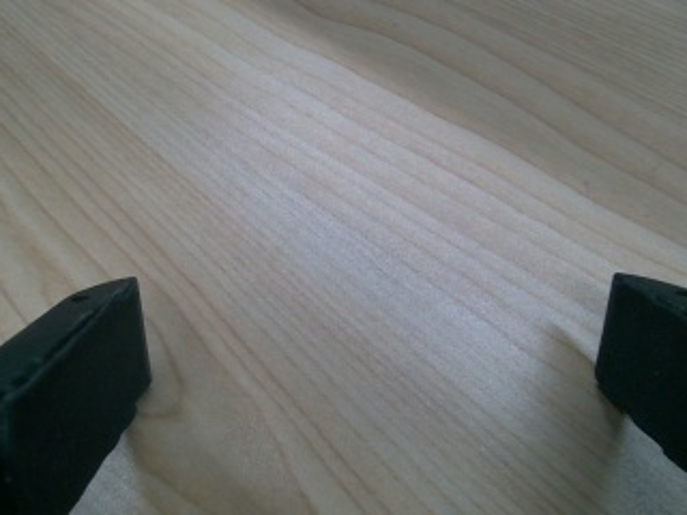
Operator: Tell me which of pixel (x=293, y=393) and pixel (x=419, y=112) is more distant from the lens.
Robot: pixel (x=419, y=112)
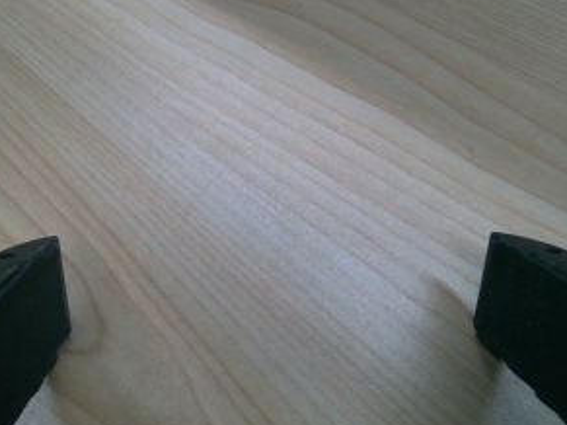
Operator: Tell me which of pixel (x=439, y=412) and pixel (x=491, y=164) is more distant from the lens.
Robot: pixel (x=491, y=164)
